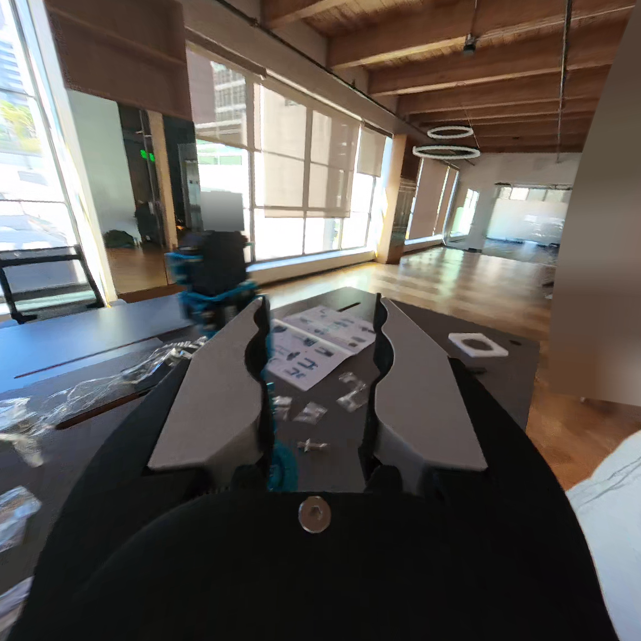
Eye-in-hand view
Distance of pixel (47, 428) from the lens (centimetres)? 43.2 cm.
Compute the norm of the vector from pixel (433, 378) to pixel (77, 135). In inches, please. Close to 123.7 in.
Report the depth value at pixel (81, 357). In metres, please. Estimated at 1.285 m.
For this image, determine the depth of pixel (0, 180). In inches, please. Looks like 92.1 in.
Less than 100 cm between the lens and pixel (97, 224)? No.
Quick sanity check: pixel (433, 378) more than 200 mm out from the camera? No.
